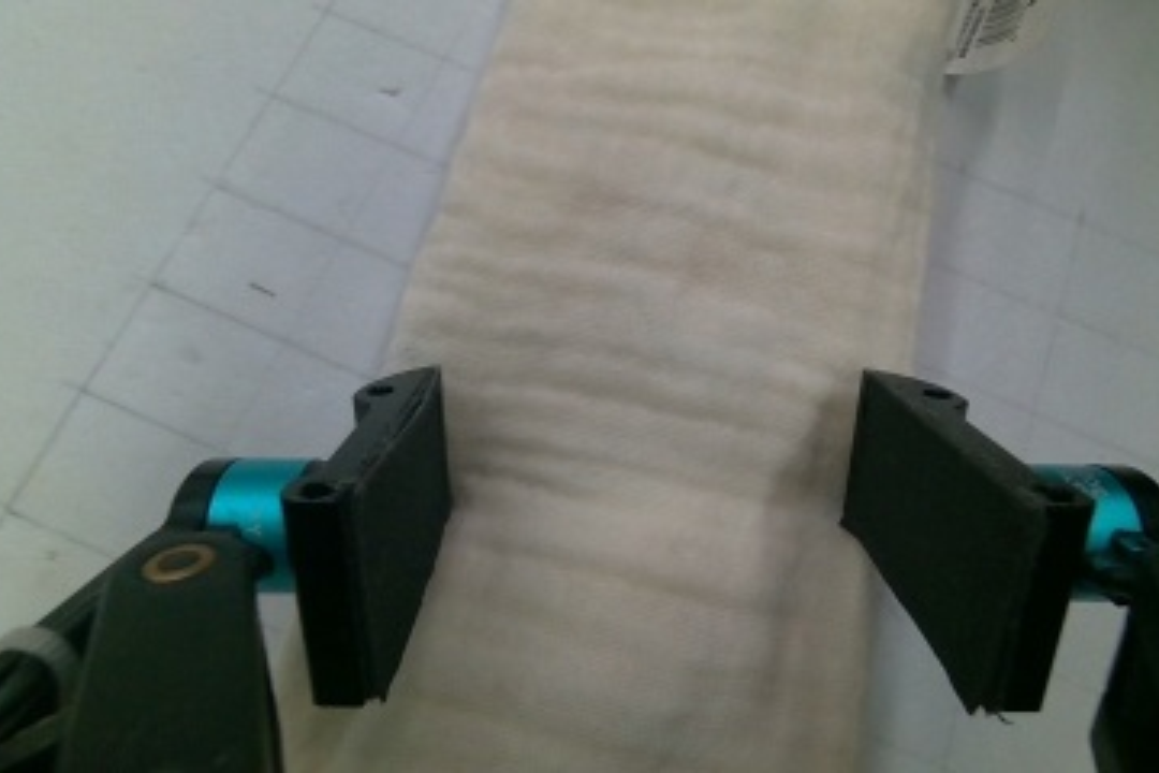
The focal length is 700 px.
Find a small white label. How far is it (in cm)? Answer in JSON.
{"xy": [1002, 40], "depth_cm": 13.1}
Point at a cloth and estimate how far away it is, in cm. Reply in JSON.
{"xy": [661, 297], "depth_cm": 11.6}
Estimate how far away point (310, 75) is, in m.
0.12
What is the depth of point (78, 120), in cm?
11.7
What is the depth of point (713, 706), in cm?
10.3
